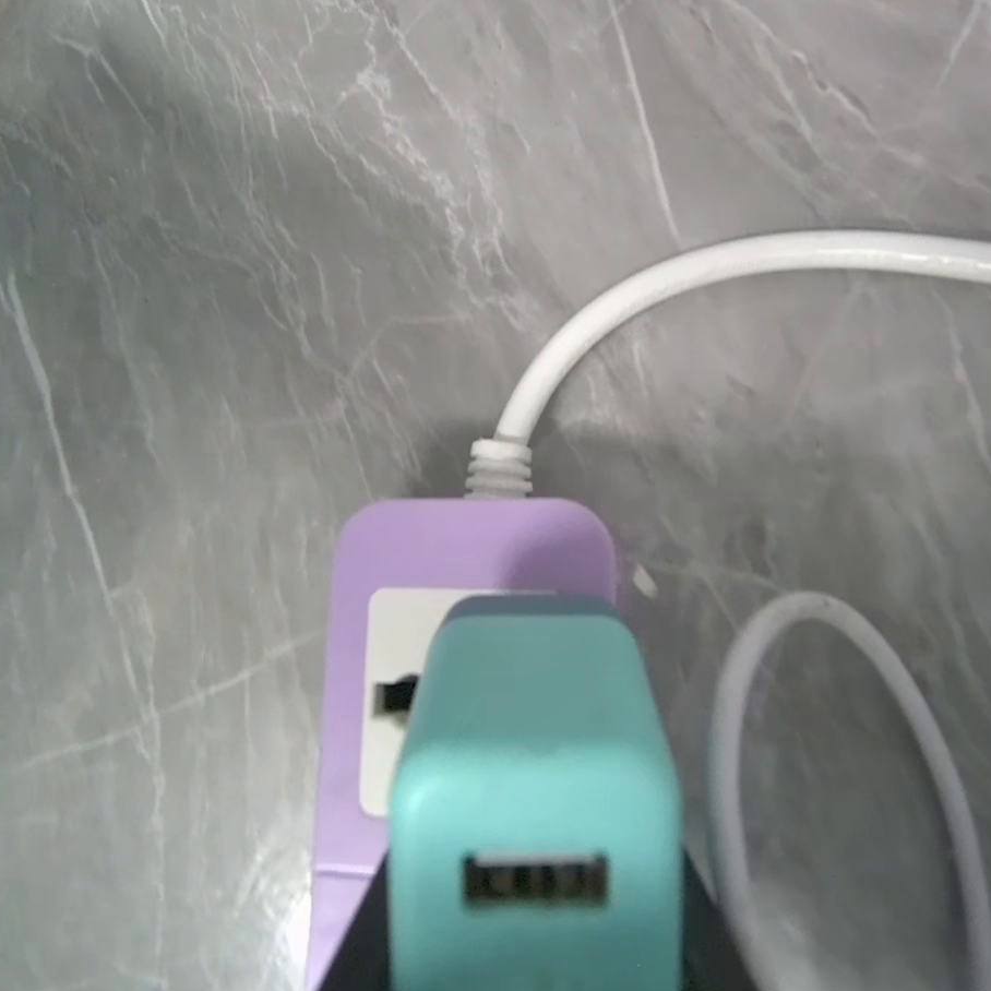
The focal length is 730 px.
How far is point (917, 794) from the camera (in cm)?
11.3
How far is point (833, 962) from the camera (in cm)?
11.1
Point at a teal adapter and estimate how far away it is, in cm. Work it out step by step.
Position in the image: (534, 826)
Edges: (386, 864), (683, 864)
Apparent size = 683 - 386 = 297 px
Physical size ≈ 2.6 cm
Distance from the camera = focal length * physical size / apparent size = 730 * 2.6 / 297 = 6.4 cm
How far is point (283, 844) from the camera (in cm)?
12.7
